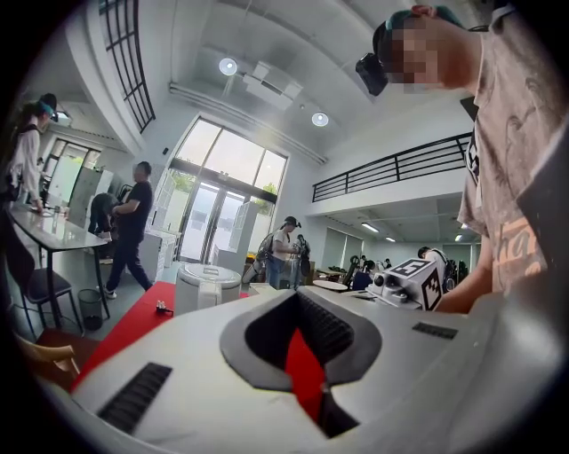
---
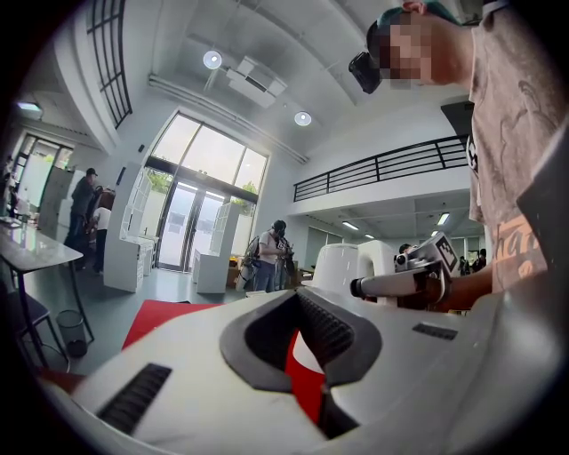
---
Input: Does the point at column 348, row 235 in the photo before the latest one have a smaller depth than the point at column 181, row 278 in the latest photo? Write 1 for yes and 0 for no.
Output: 0
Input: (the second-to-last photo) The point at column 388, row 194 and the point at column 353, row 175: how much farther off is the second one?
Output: about 1.00 m
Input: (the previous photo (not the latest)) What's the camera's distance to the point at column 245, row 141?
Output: about 3.62 m
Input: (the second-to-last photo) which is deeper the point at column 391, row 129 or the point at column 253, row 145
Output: the point at column 253, row 145
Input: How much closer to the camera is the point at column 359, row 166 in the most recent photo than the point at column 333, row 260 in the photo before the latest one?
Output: 2.17 m
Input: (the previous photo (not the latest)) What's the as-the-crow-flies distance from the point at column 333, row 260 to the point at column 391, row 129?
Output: about 4.77 m
